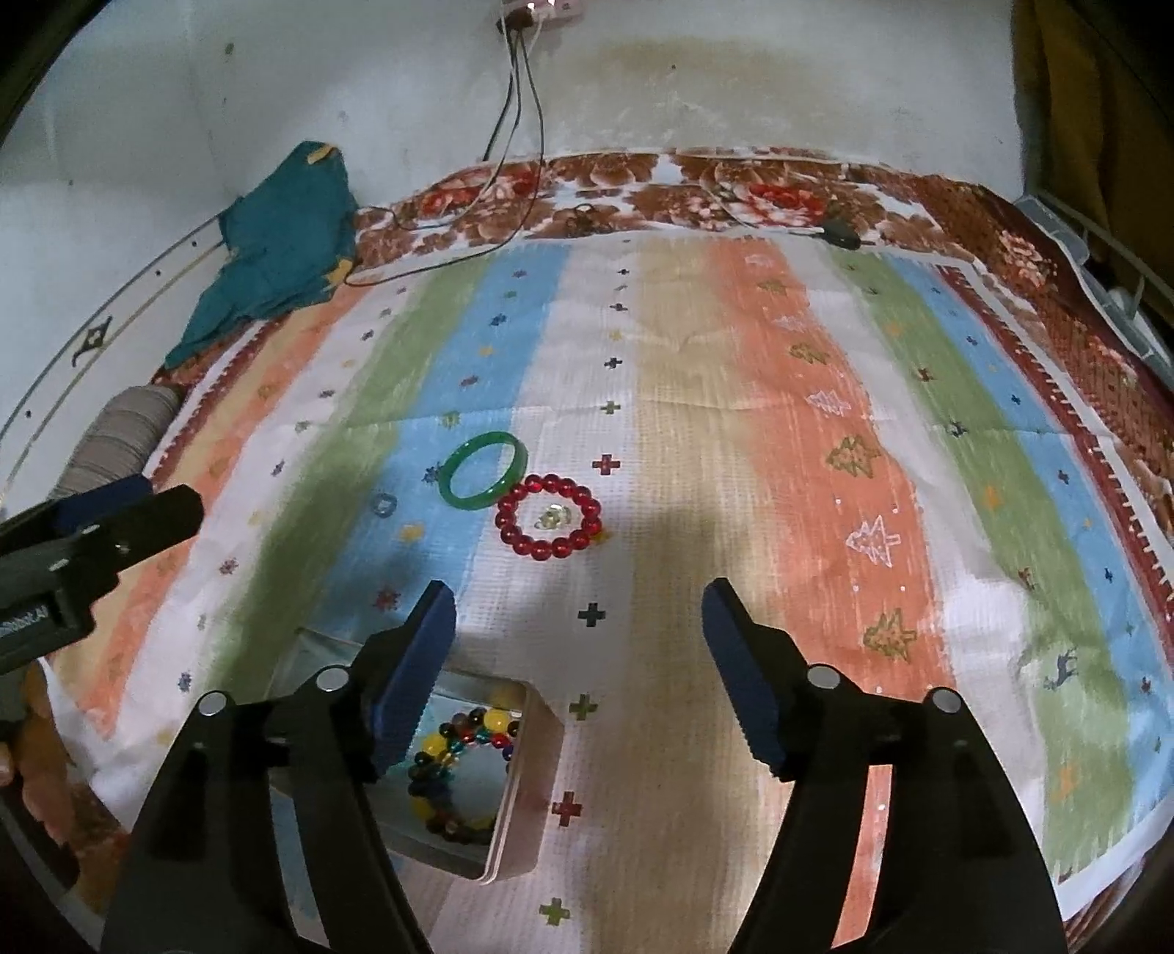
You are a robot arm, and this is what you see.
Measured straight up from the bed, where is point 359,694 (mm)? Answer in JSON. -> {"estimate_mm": 165}
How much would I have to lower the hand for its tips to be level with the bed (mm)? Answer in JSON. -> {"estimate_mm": 125}
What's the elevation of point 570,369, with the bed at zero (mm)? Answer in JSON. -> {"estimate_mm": 0}
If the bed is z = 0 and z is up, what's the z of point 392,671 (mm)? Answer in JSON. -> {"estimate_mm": 165}
